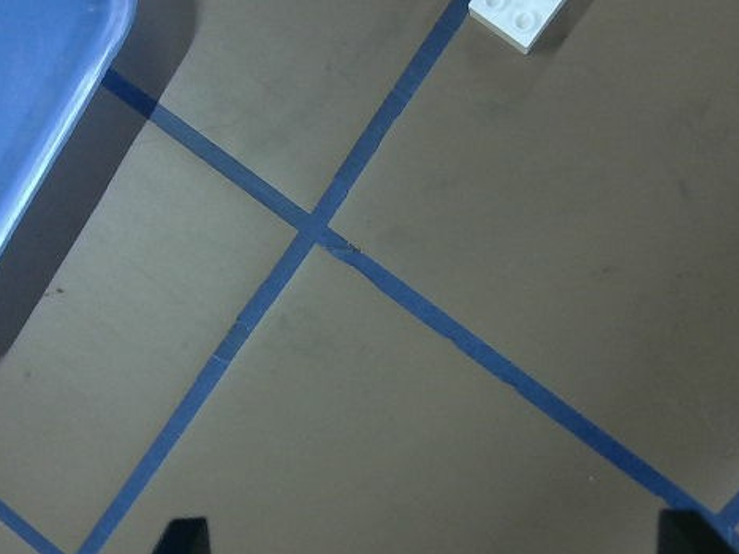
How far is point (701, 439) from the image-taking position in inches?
13.37

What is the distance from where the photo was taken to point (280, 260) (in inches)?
14.49

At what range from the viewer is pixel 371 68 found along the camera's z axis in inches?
13.66

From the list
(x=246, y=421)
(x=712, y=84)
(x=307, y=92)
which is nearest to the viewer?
(x=712, y=84)

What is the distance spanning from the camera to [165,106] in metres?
0.369

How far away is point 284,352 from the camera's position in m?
0.374

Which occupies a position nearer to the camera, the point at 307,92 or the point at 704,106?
the point at 704,106

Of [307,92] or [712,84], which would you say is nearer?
[712,84]

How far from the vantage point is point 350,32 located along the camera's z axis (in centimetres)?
34.6

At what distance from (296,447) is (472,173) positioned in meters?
0.165

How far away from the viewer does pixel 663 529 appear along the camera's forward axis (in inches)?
5.59

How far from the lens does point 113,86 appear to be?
1.223 ft

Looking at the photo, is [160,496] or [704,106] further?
[160,496]

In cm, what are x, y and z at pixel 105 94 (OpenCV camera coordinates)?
(-13.4, -9.3, 37.4)

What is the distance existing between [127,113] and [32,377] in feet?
0.506

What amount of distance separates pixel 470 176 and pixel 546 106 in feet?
0.152

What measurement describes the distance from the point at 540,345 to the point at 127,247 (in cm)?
21.5

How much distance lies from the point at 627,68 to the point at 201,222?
215 millimetres

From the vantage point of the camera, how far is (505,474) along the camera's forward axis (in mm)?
360

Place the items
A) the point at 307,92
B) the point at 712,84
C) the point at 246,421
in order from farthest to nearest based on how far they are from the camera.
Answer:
the point at 246,421 → the point at 307,92 → the point at 712,84

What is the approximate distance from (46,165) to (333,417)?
0.185 meters

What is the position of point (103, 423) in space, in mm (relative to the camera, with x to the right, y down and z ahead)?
(-143, 79, 400)

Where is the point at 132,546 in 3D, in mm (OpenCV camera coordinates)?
(-130, 148, 407)
